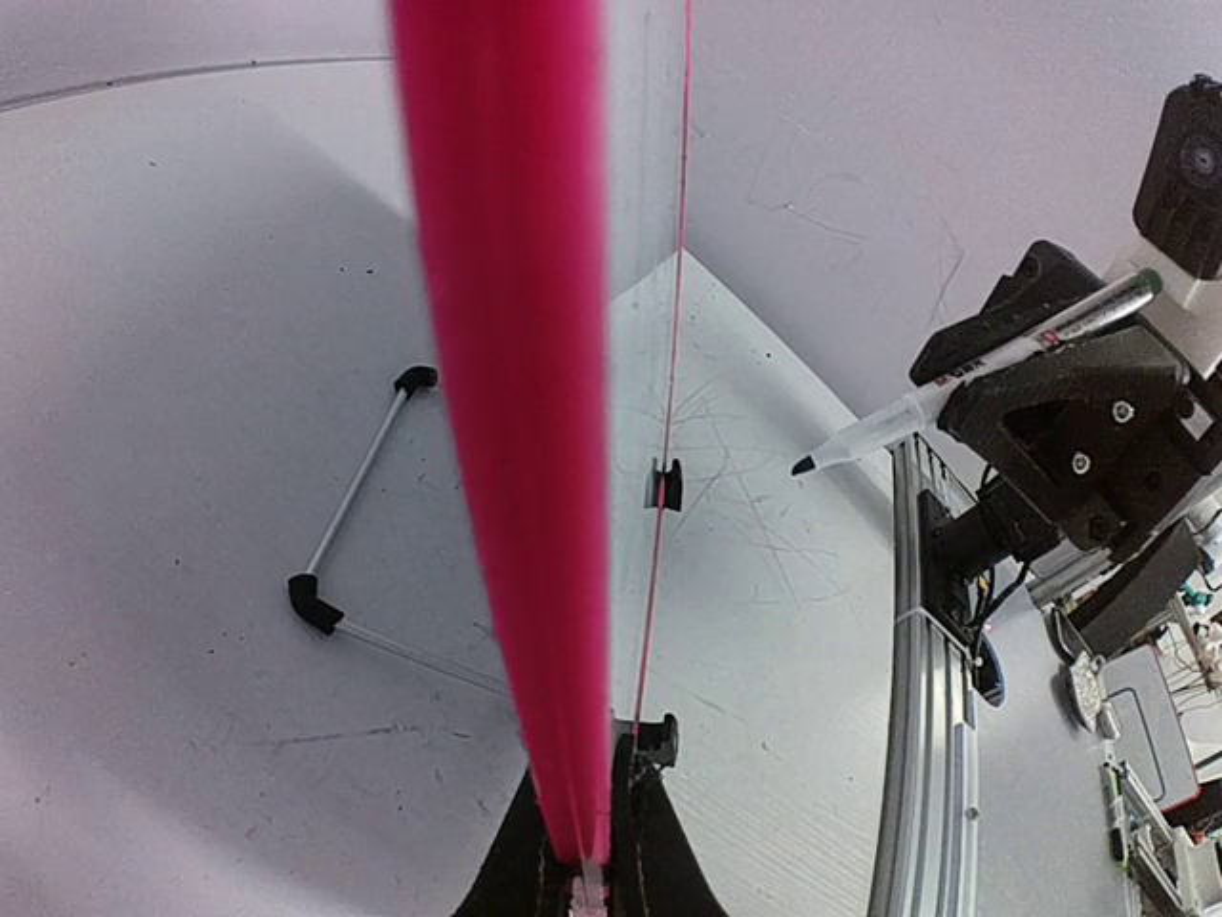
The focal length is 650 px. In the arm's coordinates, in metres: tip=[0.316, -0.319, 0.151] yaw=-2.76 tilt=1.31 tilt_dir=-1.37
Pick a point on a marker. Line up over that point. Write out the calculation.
Marker: at (1135, 291)
Going straight down, the gripper lands at: (353, 866)
Gap right in the image ≈ 0.108 m
Gap up in the image ≈ 0.100 m
Image right, in the arm's axes = (cos(yaw), sin(yaw)) = (cos(-2.76), sin(-2.76)) = (-0.928, -0.372)
Image up, in the arm's axes = (-sin(yaw), cos(yaw)) = (0.372, -0.928)
Move = gap right · image right + gap up · image up = 0.108 · (-0.928, -0.372) + 0.100 · (0.372, -0.928) = (-0.063, -0.133) m
Goal = tip + move = (0.316, -0.319) + (-0.063, -0.133) = (0.253, -0.452) m
Distance to move = √((-0.063)² + (-0.133)²) = 0.147 m
Already lined up (within 0.02 m)? 0.147 ≥ 0.02, so no
